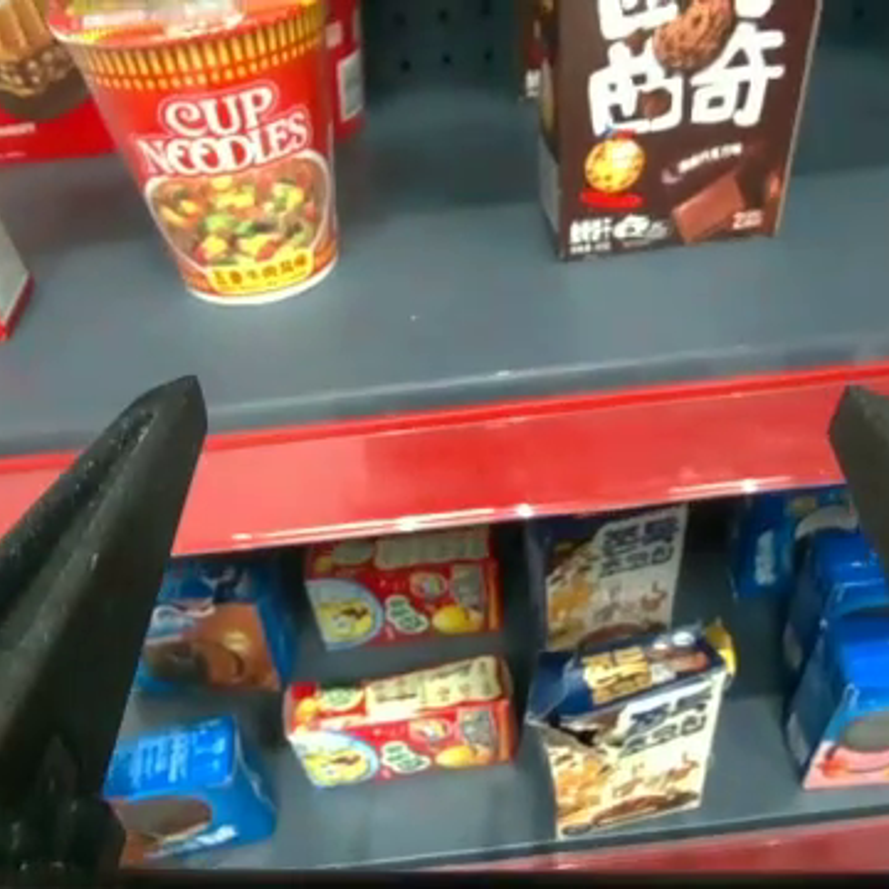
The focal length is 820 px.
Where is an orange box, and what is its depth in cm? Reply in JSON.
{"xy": [391, 727], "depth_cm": 57.2}
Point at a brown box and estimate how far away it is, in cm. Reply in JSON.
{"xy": [670, 97], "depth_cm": 28.9}
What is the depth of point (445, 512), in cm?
27.7
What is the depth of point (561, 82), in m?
0.282
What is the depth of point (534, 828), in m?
0.573
